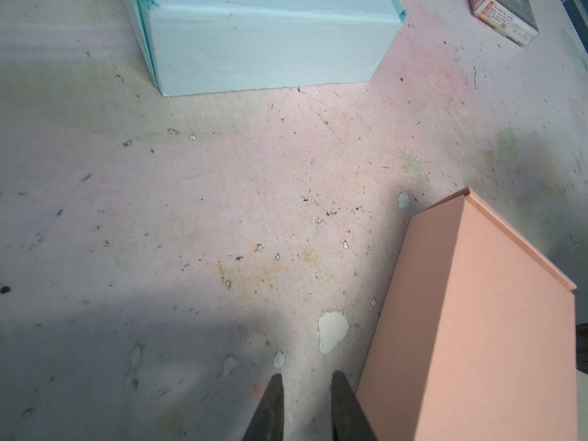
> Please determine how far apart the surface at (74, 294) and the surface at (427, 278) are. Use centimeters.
Just about 16.0 cm.
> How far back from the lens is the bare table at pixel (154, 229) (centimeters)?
11.8 cm, roughly.
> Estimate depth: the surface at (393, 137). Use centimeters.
The surface at (393, 137) sits about 19.2 cm away.
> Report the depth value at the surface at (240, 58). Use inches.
5.4 in from the camera.
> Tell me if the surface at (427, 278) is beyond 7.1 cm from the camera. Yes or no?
yes
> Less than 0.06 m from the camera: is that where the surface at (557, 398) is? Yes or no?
no
